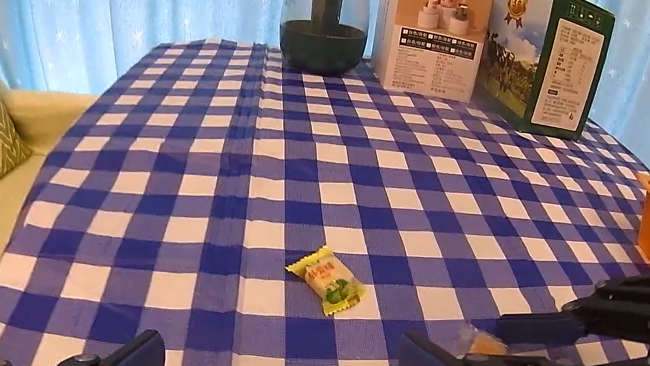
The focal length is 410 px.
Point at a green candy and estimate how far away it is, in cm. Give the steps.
Position in the image: (328, 286)
Edges: (313, 292), (345, 265)
Apparent size = √((345 - 313)² + (292 - 265)²) = 42 px
Real size ≈ 2.6 cm
Distance = focal length × real size / apparent size = 410 × 2.6 / 42 = 25.4 cm
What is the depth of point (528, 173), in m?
0.383
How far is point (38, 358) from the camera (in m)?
0.190
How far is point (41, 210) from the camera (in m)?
0.275
